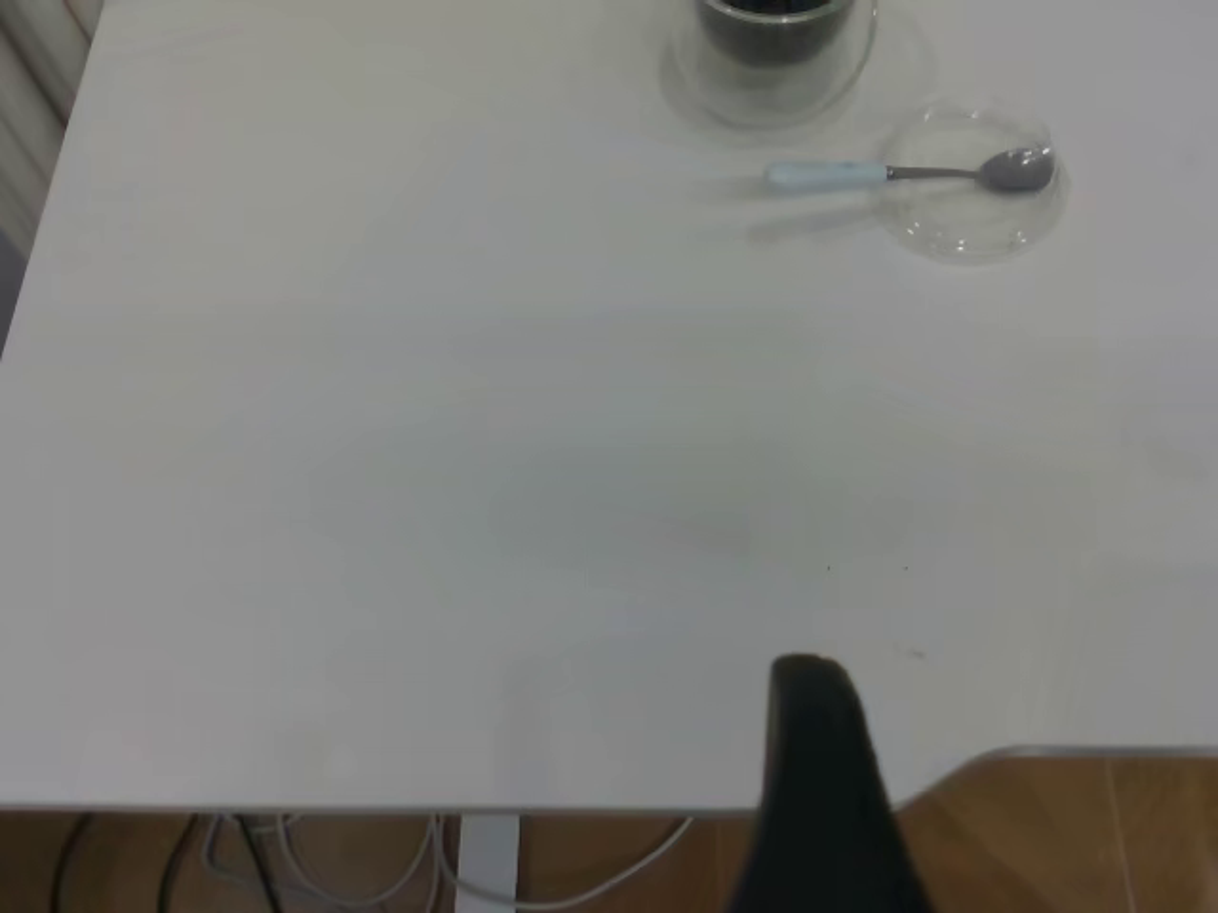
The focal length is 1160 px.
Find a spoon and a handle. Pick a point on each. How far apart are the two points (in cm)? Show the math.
Spoon: pixel (1017, 170), depth ≈ 55.7 cm
Handle: pixel (785, 175), depth ≈ 56.3 cm
Offset in the image plane ≈ 10.9 cm
Depth offset = 56.3 - 55.7 = 0.6 cm
Distance = sqrt(offset in the image plane^2 + depth offset^2) = sqrt(10.9^2 + 0.6^2) = 10.9 cm
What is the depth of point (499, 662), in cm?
47.0
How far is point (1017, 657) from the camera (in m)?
0.461
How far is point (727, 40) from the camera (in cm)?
55.0
